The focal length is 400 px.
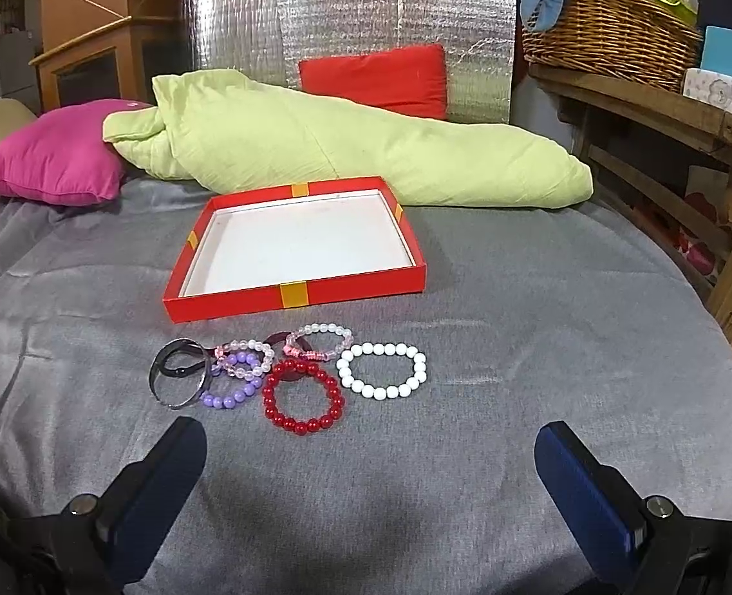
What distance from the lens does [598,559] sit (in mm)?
63

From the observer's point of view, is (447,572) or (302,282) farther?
(302,282)

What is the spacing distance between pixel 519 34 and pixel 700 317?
3.022ft

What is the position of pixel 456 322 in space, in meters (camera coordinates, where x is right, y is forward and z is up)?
(0.084, 0.363, -0.024)

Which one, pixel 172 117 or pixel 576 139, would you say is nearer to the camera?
pixel 172 117

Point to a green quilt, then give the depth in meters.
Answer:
[335, 151], 0.579 meters

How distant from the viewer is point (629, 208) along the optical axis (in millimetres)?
917

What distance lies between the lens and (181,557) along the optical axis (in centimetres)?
19.4

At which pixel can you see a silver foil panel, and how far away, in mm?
(348, 16), 930 mm

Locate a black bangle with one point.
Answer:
[178, 370]

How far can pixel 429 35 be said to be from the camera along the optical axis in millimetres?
944

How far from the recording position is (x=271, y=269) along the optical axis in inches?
17.22

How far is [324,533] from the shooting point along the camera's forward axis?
215mm

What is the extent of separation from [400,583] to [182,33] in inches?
55.28

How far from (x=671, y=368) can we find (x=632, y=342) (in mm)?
52

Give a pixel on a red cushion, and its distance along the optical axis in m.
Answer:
(376,77), 0.974 m

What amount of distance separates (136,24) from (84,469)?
3.705 ft

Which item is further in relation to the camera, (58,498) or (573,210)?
(573,210)

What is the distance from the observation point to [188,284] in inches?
16.72

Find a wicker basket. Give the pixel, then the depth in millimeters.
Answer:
[608,29], 533 millimeters

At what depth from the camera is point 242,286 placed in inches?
16.28

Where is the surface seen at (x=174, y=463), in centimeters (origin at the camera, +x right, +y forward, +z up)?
(-4.9, 8.6, -4.2)
